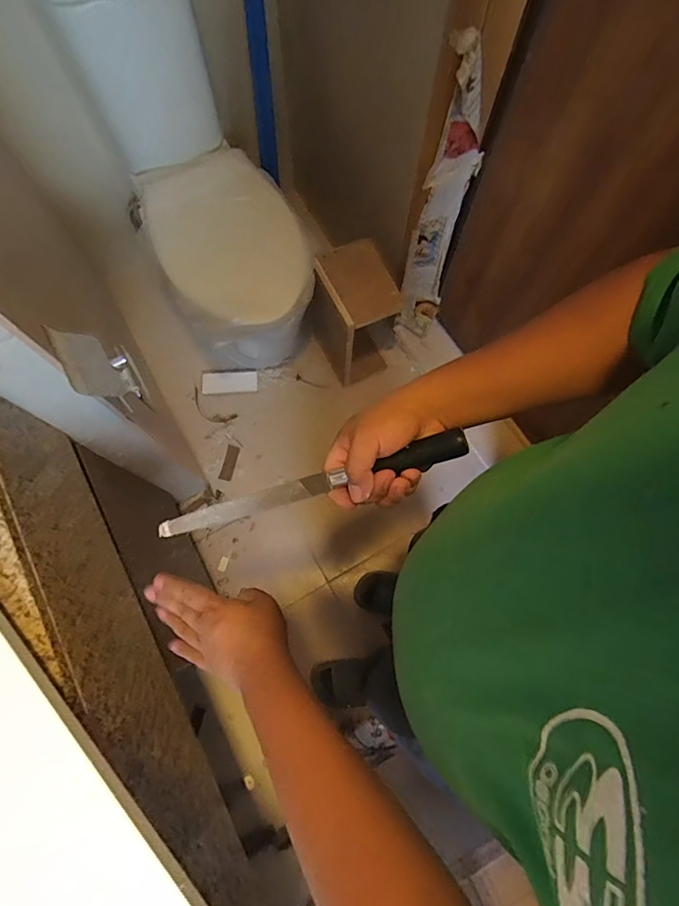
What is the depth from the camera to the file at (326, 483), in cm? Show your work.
Edge pixels: (160, 538), (467, 440)
True size across the line of sight ≈ 31.2 cm
Size in the image = √((467 - 160)² + (538 - 440)²) = 322 px
Focal length ≈ 450 px
Distance from the camera = focal length × true size / size in the image = 450 × 31.2 / 322 = 43.6 cm
